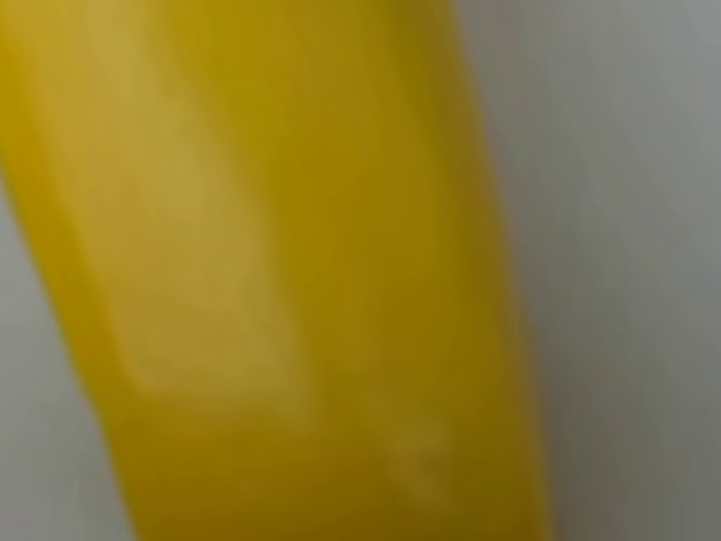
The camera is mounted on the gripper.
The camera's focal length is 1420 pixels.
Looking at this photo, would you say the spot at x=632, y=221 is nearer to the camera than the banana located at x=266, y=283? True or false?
false
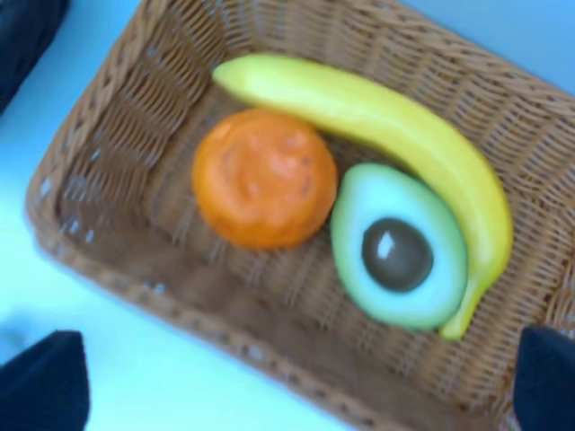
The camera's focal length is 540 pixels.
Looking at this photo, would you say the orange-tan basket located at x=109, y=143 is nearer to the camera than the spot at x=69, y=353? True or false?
false
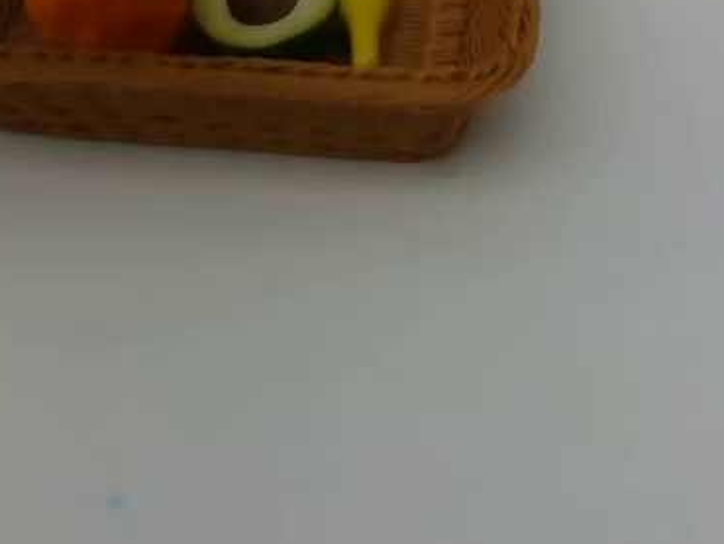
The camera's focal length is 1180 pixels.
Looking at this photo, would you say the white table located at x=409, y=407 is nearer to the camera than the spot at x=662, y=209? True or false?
true
